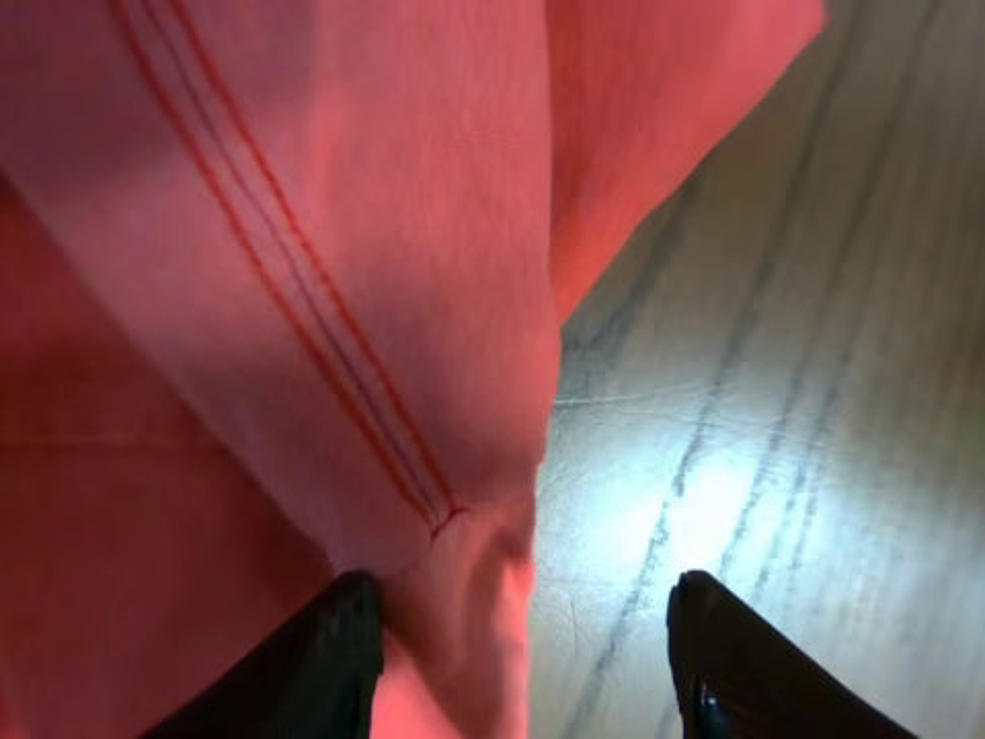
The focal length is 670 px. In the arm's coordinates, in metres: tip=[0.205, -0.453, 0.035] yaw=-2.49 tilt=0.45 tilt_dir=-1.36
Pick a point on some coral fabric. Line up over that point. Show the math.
Coral fabric: pixel (251, 218)
Going straight down, the gripper lands at: (505, 573)
Gap right in the image ≈ -0.036 m
Gap up in the image ≈ 0.054 m
Image right, in the arm's axes = (cos(yaw), sin(yaw)) = (cos(-2.49), sin(-2.49)) = (-0.795, -0.606)
Image up, in the arm's axes = (-sin(yaw), cos(yaw)) = (0.606, -0.795)
Move = gap right × image right + gap up × image up = -0.036 × (-0.795, -0.606) + 0.054 × (0.606, -0.795) = (0.061, -0.021) m
Target = tip + move = (0.205, -0.453) + (0.061, -0.021) = (0.266, -0.474) m
Distance to move = √(0.061² + (-0.021)²) = 0.065 m
Lined up before moving (within 0.02 m)? 0.065 ≥ 0.02, so no
